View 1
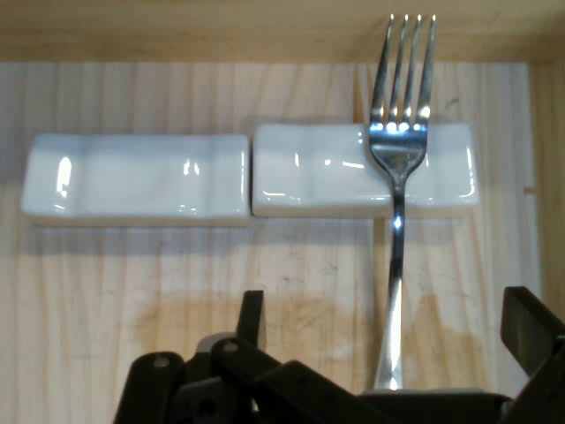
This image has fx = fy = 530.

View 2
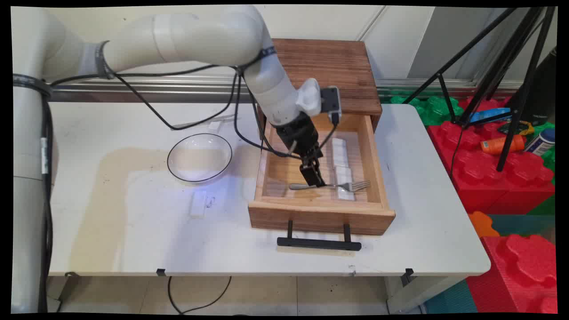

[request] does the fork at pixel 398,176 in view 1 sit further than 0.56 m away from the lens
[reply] no
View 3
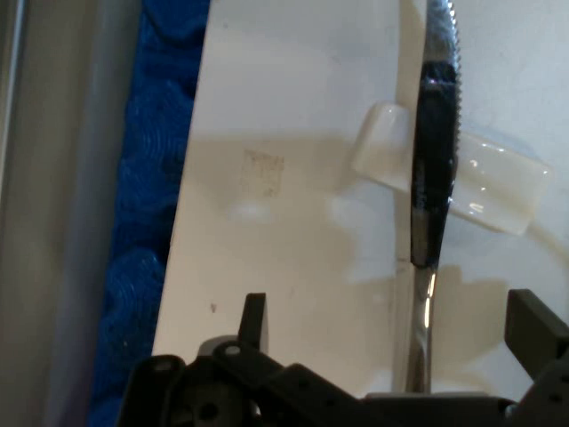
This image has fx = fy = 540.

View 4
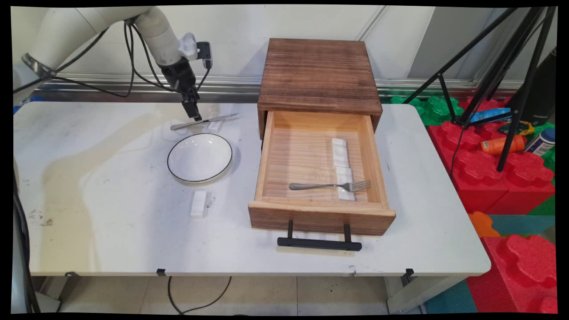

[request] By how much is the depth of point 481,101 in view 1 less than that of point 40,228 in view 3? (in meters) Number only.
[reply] 0.278
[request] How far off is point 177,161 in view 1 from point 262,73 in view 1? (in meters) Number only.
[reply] 0.067
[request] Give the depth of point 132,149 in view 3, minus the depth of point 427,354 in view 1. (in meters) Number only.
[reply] 0.211
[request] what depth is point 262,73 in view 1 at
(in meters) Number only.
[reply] 0.279
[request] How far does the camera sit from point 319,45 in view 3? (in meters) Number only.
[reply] 0.236
